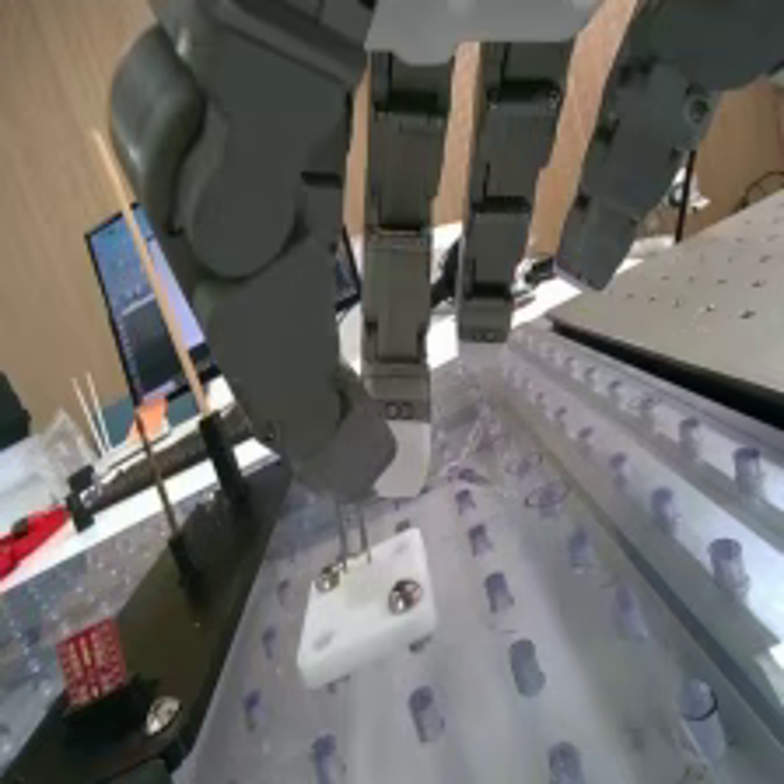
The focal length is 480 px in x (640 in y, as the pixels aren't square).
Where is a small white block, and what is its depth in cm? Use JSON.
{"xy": [372, 607], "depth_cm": 13.8}
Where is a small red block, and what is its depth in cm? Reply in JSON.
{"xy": [92, 663], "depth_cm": 15.1}
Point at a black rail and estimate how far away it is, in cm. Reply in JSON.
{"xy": [194, 614], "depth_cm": 18.5}
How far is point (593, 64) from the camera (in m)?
2.530
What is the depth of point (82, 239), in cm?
266.4
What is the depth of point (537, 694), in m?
0.102
